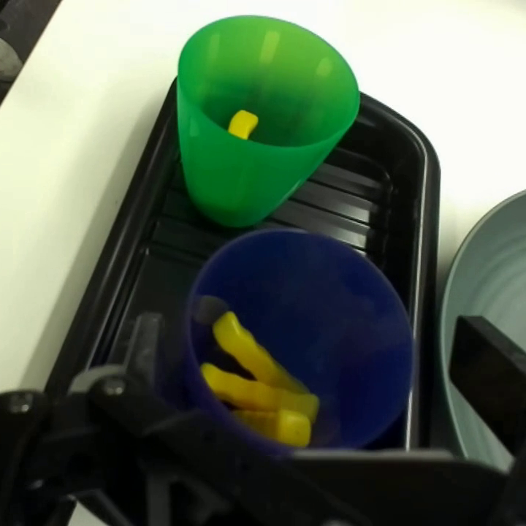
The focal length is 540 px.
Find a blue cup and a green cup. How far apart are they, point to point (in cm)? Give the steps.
Blue cup: at (332, 314), depth ≈ 21.1 cm
Green cup: at (229, 182), depth ≈ 23.3 cm
Difference across the image ≈ 6.8 cm
Depth difference = 23.3 − 21.1 = 2.2 cm
Distance = √(difference across the image² + depth difference²) = √(6.8² + 2.2²) = 7.1 cm
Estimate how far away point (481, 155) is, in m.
0.338
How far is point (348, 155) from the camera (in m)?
0.315
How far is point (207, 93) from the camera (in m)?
0.260
